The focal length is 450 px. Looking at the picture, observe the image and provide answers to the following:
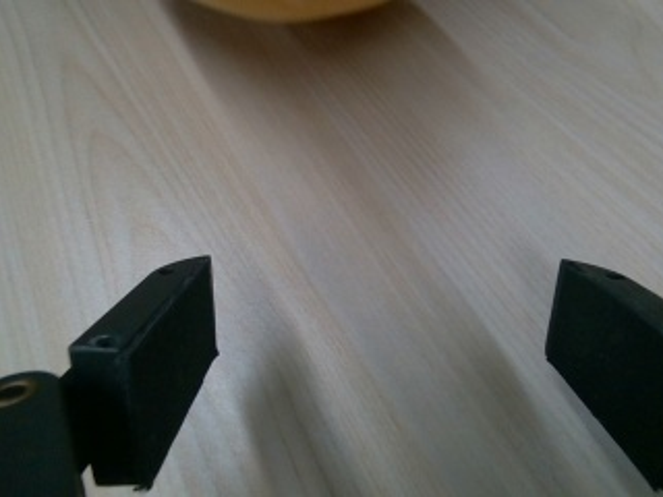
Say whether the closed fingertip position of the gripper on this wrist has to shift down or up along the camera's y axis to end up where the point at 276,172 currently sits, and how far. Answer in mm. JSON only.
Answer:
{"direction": "up", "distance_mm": 33}

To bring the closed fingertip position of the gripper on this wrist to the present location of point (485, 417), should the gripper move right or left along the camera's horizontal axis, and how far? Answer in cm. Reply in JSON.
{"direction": "right", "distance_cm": 2.7}

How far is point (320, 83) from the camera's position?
0.157m

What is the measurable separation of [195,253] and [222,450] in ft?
0.180

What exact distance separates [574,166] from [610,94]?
1.28 inches

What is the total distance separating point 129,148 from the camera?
15.1 centimetres

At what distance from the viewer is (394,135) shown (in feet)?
0.477

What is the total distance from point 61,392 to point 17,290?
91 millimetres

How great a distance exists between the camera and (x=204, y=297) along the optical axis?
0.296 feet

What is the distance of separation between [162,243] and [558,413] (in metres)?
0.117

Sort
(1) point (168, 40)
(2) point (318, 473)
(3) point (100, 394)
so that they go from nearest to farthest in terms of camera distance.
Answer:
(3) point (100, 394) → (2) point (318, 473) → (1) point (168, 40)

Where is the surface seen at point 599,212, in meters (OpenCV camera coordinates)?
(0.078, -0.010, 0.129)

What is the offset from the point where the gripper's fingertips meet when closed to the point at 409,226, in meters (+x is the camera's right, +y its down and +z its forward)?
(0.012, -0.015, 0.019)

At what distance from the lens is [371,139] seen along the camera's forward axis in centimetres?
14.5

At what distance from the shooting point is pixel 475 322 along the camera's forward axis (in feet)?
0.388

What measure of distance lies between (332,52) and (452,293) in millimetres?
98

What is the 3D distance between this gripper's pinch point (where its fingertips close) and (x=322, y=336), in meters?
0.021

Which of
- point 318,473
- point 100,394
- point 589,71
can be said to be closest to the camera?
point 100,394

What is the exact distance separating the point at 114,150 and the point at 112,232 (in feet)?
0.105

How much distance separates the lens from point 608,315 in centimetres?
7.7

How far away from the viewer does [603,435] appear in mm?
105

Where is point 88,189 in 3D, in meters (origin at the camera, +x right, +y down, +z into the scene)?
(-0.079, -0.019, 0.145)

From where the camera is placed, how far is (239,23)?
0.173m

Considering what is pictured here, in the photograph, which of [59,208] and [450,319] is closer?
[450,319]

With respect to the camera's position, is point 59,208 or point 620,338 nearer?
point 620,338

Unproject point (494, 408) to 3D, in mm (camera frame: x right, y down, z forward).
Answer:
(40, 39, 109)

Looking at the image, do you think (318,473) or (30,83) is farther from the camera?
(30,83)
